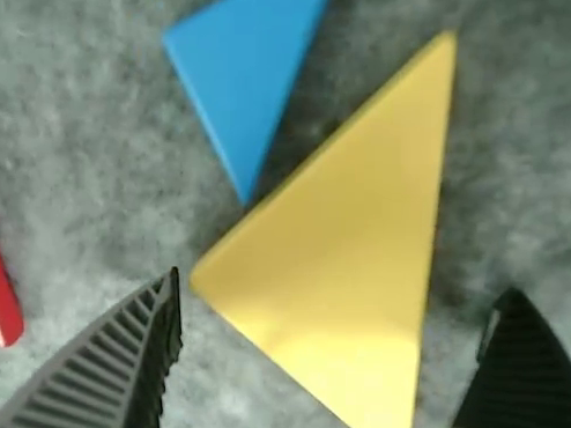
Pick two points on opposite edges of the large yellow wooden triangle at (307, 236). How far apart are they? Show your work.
Actual size ≈ 3.7 cm
Endpoints: (232, 228), (432, 251)
Size in pixels = √((432 − 232)² + (251 − 228)²) = 201 px
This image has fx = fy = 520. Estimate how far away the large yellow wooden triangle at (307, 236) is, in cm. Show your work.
Depth = focal length × actual size / size in pixels = 520 × 3.7 / 201 = 9.6 cm
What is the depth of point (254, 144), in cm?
9.1
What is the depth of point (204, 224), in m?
0.11
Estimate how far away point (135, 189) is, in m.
0.11
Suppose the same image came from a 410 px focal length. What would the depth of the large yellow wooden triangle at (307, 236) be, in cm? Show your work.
Depth = focal length × actual size / size in pixels = 410 × 3.7 / 201 = 7.5 cm
